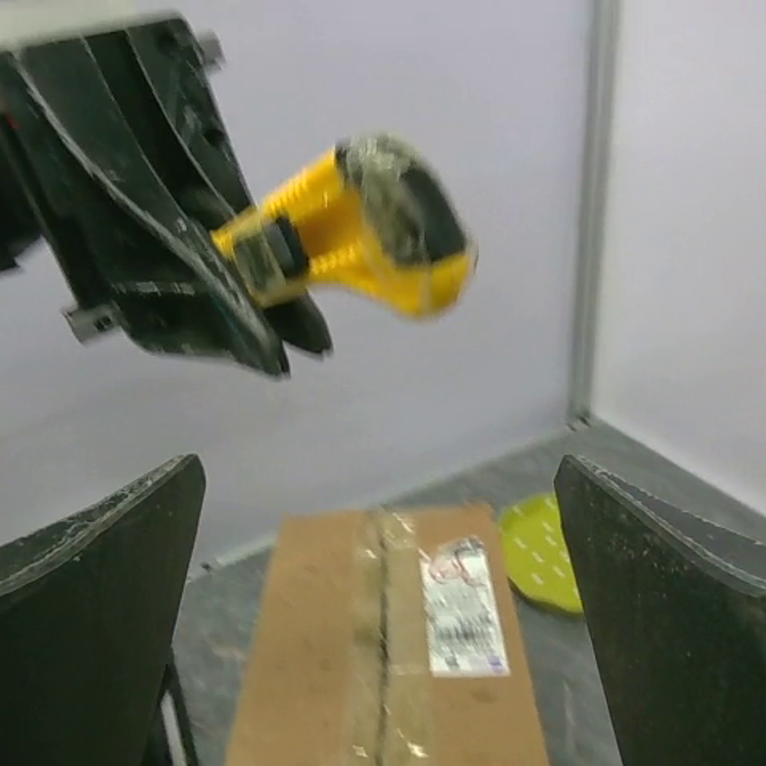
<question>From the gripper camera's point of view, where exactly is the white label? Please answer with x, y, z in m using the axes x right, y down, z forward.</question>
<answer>0.053, 0.167, 0.439</answer>
